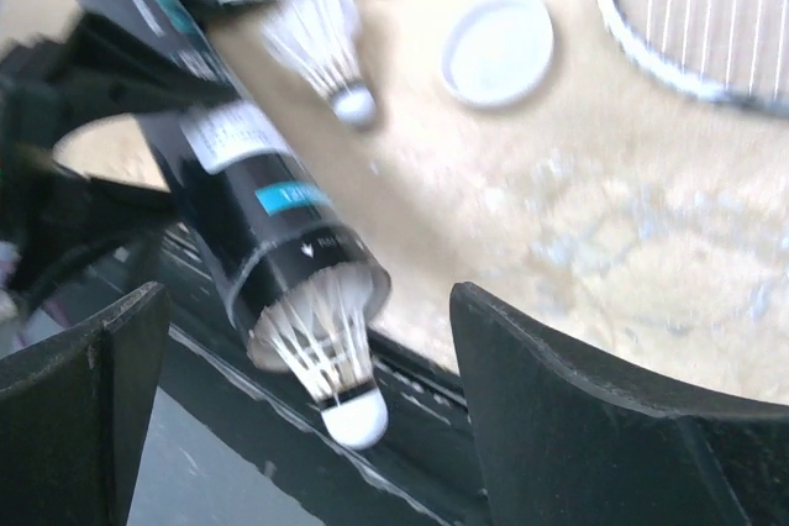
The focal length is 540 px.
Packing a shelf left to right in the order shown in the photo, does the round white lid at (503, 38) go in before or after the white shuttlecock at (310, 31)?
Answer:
After.
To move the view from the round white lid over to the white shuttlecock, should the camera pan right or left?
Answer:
Left.
